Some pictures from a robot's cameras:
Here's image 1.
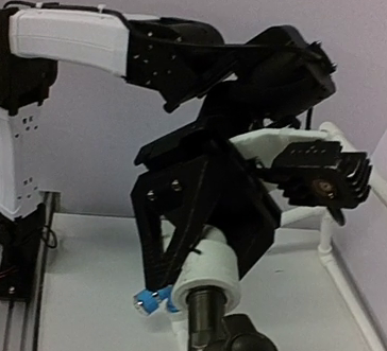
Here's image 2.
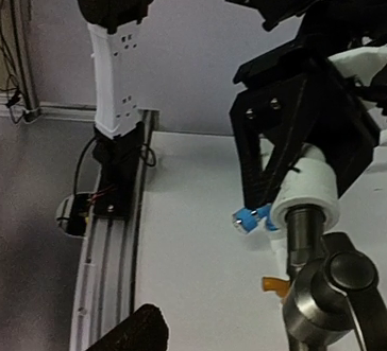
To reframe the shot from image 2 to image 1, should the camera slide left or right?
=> right
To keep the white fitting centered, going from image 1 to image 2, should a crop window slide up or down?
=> up
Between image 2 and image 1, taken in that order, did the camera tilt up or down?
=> up
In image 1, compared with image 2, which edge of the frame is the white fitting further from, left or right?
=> right
